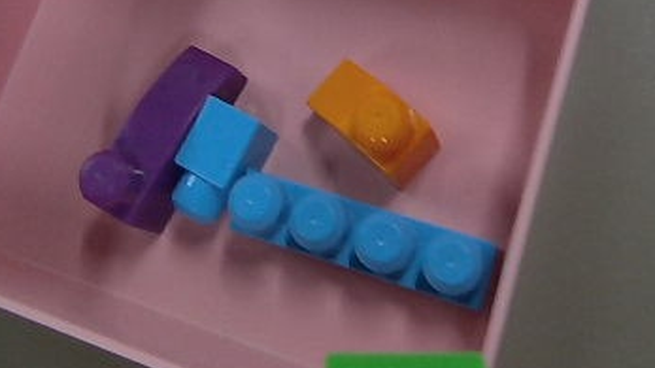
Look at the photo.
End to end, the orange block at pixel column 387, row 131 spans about 63 millimeters.
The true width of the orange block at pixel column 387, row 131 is 29 millimeters.
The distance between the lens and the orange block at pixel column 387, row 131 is 385 millimeters.
